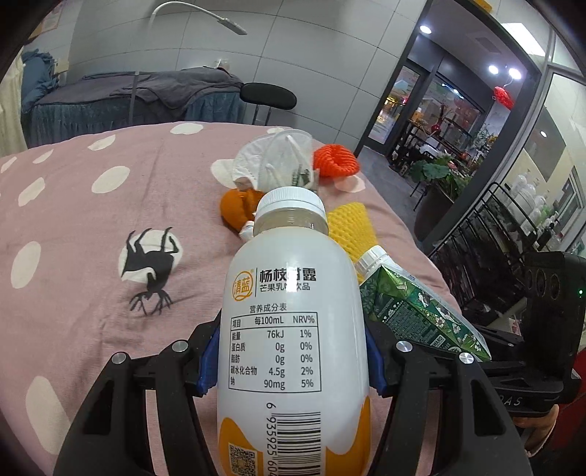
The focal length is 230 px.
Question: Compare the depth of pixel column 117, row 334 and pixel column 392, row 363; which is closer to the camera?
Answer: pixel column 392, row 363

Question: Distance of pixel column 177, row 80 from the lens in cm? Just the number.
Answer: 59.7

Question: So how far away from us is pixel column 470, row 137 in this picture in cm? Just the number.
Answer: 311.9

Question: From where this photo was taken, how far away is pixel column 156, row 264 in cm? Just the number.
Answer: 17.1

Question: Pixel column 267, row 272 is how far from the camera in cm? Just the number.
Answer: 8.4

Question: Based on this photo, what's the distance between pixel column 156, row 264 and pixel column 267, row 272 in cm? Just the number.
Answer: 14.1

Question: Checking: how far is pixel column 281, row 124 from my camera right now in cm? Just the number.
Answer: 122.8

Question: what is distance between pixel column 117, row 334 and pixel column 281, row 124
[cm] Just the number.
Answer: 137.1

